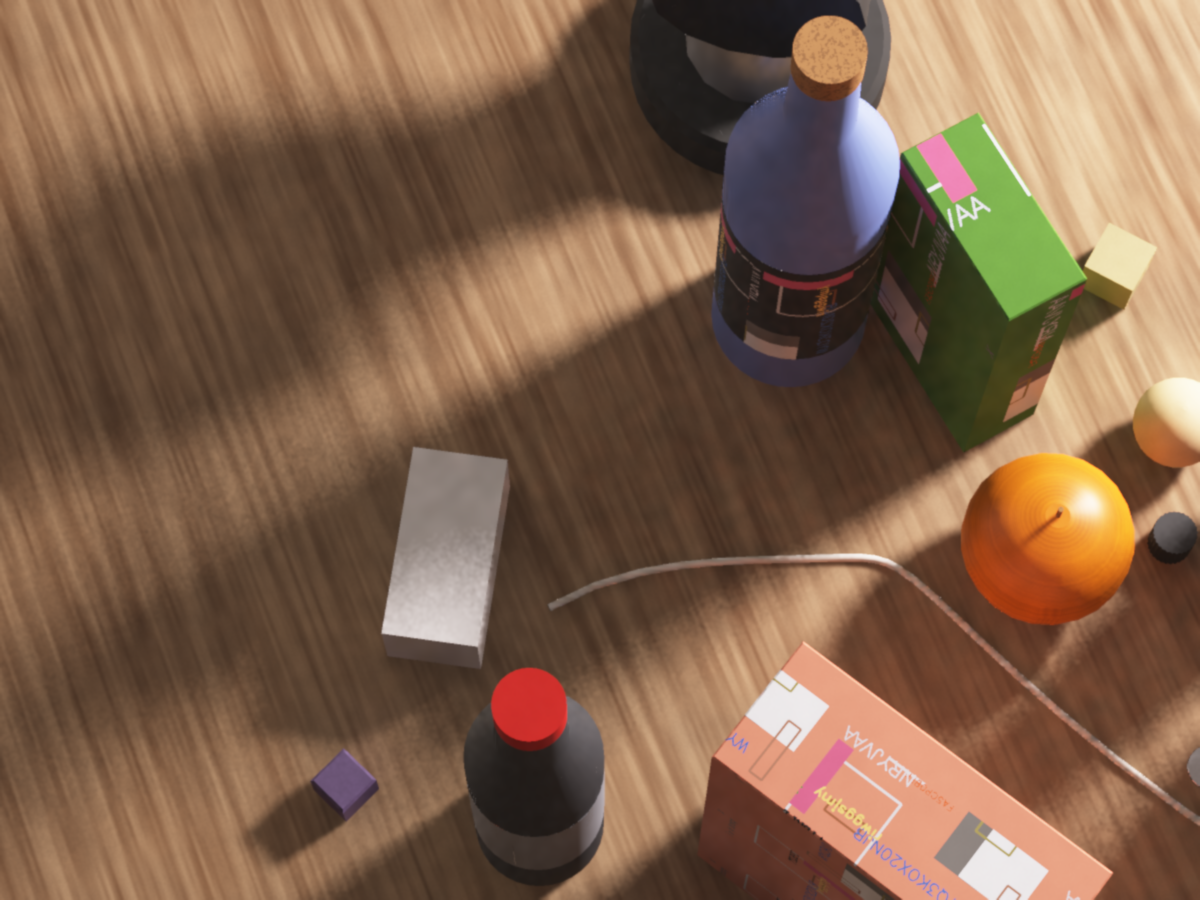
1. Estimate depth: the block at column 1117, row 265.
1.56 m.
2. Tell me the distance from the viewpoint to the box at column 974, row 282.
1.40 m or so.
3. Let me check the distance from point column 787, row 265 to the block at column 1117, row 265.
About 0.22 m apart.
